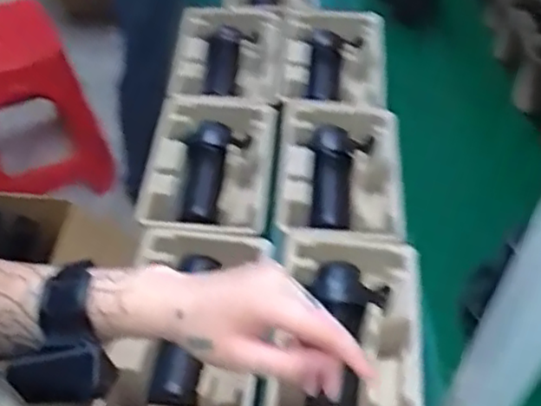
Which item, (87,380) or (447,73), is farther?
(447,73)

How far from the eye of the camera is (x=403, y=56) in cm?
141.8

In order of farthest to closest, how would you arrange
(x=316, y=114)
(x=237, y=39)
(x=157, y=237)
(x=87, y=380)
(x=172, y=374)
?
(x=237, y=39) → (x=316, y=114) → (x=157, y=237) → (x=172, y=374) → (x=87, y=380)

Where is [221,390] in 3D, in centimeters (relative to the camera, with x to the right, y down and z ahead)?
(-4.6, 17.8, 62.3)

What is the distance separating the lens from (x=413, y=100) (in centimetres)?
138.5

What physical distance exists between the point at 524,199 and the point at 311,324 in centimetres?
83.2

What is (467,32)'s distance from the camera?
1.266m

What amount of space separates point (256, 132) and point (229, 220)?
0.164 m

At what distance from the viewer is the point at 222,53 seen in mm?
1014

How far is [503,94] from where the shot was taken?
117.1 cm

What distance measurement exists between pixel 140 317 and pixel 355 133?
50.2cm

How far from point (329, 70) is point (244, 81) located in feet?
0.434

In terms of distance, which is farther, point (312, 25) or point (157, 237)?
point (312, 25)

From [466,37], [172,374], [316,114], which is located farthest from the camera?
[466,37]

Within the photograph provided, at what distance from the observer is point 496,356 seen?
2.291ft

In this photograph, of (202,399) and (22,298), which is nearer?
(22,298)

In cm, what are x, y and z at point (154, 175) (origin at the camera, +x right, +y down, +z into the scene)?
(-14.0, -3.3, 79.6)

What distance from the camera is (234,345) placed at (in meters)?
0.421

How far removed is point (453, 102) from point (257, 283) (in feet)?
3.252

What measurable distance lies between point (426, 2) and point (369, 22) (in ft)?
1.297

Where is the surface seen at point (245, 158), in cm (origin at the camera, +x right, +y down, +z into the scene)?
(-3.2, -5.8, 85.0)

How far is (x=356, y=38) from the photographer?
3.308 feet

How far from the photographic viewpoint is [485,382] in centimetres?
71.1
